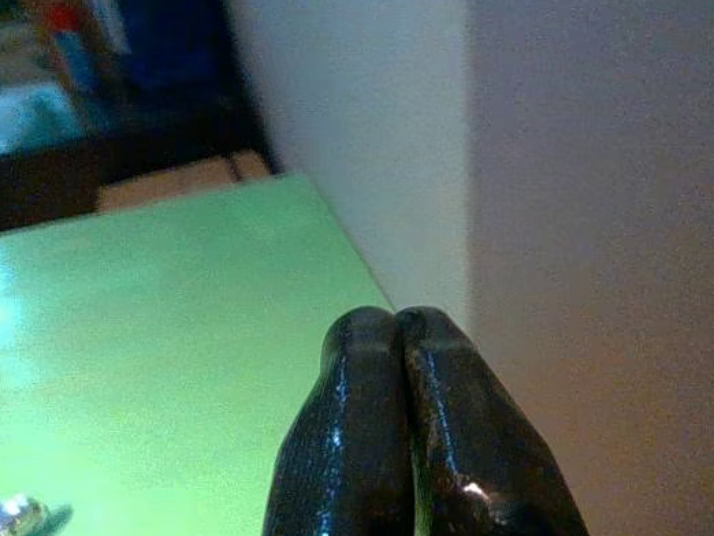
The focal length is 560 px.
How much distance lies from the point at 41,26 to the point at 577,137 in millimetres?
1253

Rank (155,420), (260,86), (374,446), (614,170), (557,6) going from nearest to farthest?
(374,446) → (557,6) → (614,170) → (155,420) → (260,86)

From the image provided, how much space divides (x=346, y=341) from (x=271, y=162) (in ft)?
3.097

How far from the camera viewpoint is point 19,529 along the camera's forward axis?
14.21 inches

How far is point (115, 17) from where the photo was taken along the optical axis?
1.097 m

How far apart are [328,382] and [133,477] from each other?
0.376 meters

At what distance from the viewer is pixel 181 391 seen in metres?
0.450

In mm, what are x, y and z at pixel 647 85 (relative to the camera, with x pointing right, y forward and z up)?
(126, 246, 79)

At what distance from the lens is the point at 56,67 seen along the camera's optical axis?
1202 mm

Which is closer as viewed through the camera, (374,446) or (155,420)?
(374,446)

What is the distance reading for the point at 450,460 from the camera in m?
0.061

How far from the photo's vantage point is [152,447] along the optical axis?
0.408 meters

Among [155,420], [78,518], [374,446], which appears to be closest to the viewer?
[374,446]

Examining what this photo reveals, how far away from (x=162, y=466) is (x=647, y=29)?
388mm

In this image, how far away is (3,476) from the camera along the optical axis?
0.402m

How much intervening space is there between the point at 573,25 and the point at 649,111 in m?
0.060

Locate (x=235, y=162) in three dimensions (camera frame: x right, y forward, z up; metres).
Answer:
(-0.224, 1.033, 0.194)

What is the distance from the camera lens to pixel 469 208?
269 millimetres

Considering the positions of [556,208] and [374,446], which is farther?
[556,208]

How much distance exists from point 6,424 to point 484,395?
0.496 m

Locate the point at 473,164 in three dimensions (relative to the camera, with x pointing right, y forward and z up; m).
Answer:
(0.053, 0.254, 0.046)

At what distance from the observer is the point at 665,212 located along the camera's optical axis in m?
0.290

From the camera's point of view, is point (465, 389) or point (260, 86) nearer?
point (465, 389)
